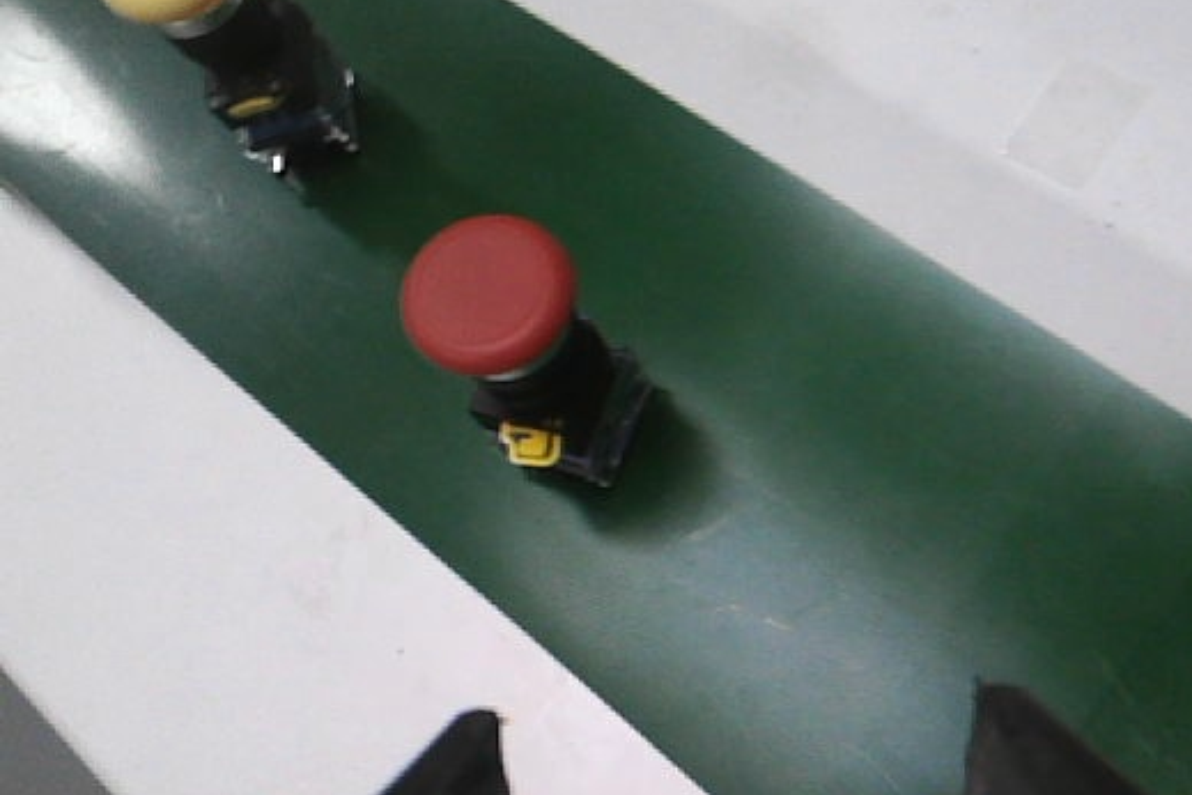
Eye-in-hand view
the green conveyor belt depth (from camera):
28.6 cm
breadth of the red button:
3.6 cm
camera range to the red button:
23.8 cm
